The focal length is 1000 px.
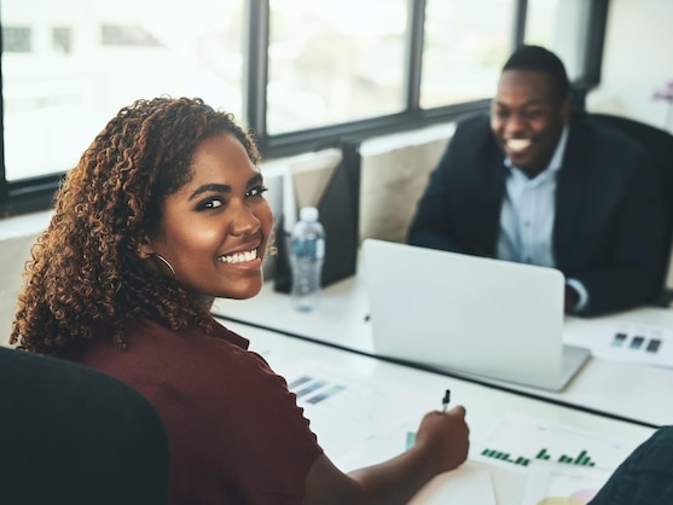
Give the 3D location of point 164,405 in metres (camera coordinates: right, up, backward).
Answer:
(-0.19, -0.17, -1.09)

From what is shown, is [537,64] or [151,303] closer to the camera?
[151,303]

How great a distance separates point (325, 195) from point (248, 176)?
110cm

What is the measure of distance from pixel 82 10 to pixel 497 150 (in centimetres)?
109

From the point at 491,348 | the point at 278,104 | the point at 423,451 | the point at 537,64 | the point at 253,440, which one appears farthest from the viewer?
the point at 278,104

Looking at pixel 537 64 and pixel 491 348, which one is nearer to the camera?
pixel 491 348

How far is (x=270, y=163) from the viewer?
2679mm

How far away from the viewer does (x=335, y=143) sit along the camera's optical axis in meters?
2.51

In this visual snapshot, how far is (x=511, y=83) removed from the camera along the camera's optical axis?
2.37 metres

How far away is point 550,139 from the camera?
242cm

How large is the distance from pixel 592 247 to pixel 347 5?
1.16 meters

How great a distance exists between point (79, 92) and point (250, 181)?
1014 millimetres

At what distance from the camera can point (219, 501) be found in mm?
1117

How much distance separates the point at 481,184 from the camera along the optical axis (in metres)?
2.57

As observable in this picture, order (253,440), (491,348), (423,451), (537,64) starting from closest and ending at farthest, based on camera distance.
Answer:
1. (253,440)
2. (423,451)
3. (491,348)
4. (537,64)

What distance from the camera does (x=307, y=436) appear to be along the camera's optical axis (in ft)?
3.97

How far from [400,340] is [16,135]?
0.89 m

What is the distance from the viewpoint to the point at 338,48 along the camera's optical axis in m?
3.10

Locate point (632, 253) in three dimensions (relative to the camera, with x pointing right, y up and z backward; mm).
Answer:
(703, -1, -2371)

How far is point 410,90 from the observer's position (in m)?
3.44

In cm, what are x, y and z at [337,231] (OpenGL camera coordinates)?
(0, 5, -241)

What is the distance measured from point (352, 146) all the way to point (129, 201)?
1.35 meters

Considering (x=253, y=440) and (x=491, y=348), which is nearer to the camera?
(x=253, y=440)
